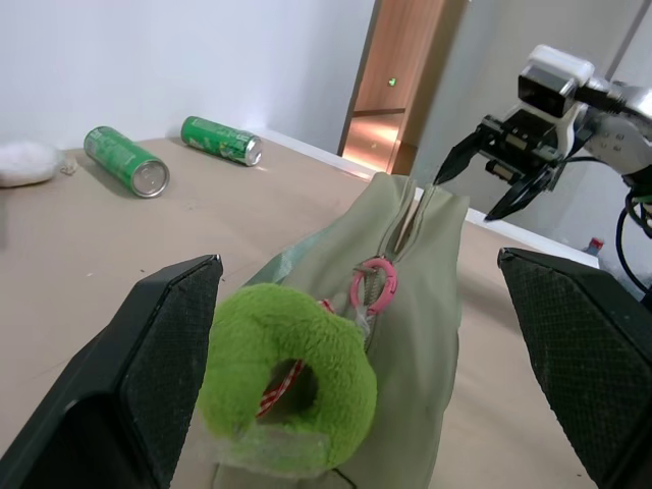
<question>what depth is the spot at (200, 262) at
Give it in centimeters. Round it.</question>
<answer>9 cm.</answer>
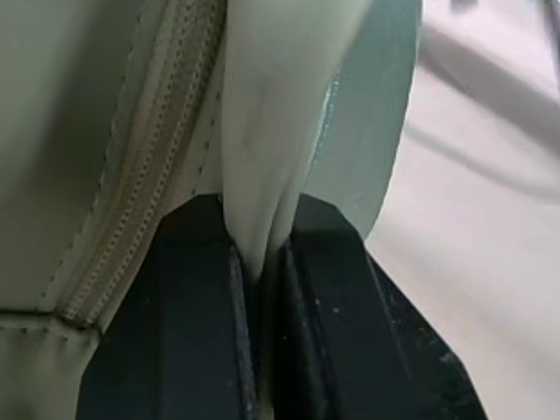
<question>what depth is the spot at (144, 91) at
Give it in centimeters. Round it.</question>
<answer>9 cm.</answer>
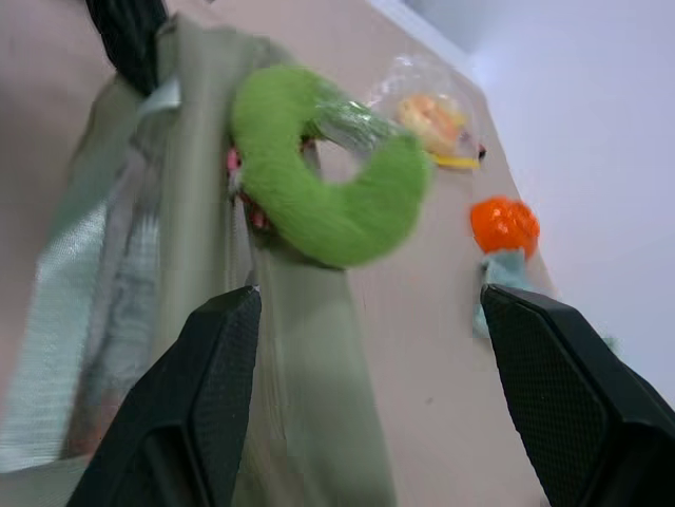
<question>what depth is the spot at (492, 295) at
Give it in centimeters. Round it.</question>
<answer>10 cm.</answer>
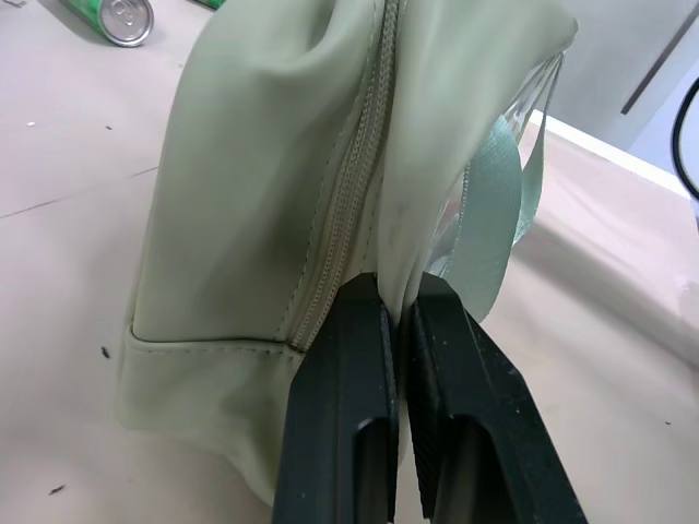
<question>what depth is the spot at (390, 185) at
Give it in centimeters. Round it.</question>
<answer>8 cm.</answer>
